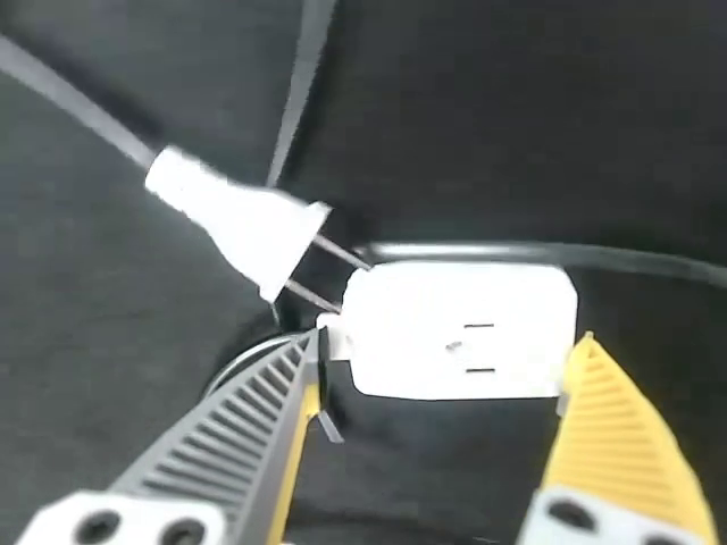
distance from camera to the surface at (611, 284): 13 centimetres.
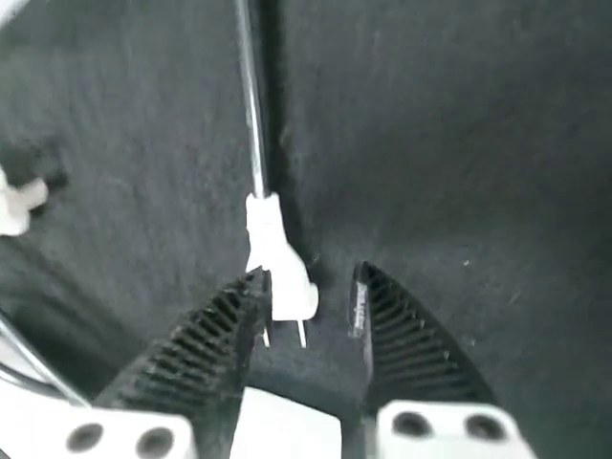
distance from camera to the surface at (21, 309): 15 centimetres.
